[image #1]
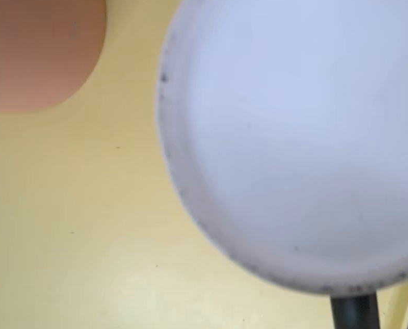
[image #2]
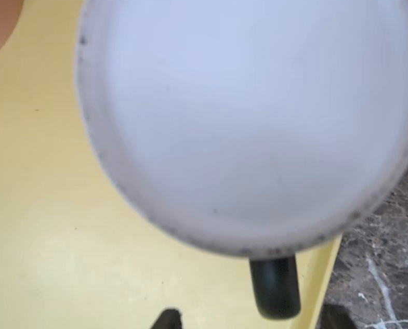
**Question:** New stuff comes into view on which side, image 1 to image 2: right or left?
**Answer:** Right.

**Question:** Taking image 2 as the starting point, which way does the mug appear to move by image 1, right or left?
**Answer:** Right.

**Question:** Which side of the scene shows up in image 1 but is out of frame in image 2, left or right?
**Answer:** Left.

